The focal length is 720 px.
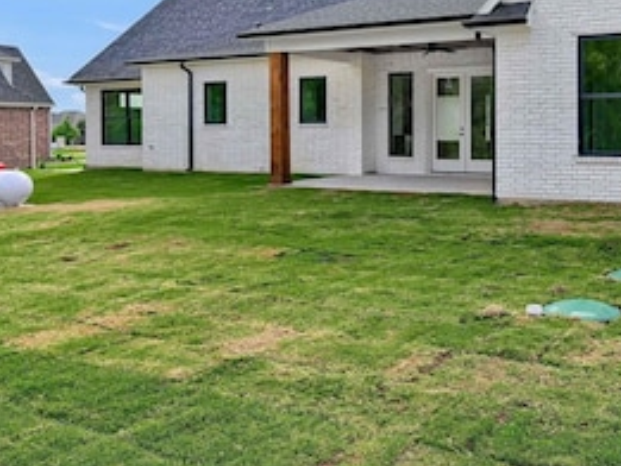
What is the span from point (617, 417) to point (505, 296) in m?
2.49

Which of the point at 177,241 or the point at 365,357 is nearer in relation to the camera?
the point at 365,357

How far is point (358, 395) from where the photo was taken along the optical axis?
4.04 metres

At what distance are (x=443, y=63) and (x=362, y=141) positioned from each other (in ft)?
9.34

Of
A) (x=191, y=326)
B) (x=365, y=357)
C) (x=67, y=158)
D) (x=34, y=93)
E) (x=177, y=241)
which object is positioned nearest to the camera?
(x=365, y=357)

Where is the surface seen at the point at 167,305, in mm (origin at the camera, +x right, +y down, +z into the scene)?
(-1103, 551, 6211)

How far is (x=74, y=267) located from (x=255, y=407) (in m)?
4.54

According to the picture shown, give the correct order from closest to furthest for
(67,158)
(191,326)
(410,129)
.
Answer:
(191,326), (410,129), (67,158)

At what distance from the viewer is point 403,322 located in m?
5.37

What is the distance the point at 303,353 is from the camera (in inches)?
189

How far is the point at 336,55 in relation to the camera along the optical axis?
53.0 feet

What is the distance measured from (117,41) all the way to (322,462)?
2217cm

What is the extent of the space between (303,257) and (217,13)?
15.4 meters

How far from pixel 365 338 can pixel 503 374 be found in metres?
1.11

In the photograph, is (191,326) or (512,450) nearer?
(512,450)

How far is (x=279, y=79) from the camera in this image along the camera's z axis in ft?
49.7

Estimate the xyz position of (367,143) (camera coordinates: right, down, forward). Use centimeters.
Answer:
(140, -216, 1726)

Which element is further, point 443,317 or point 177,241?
point 177,241

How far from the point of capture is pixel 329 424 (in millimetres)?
3703

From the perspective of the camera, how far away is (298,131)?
60.6 feet

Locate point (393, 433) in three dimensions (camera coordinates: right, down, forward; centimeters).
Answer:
(41, 93, 353)

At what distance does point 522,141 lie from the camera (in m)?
11.3

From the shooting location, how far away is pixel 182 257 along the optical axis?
26.9ft
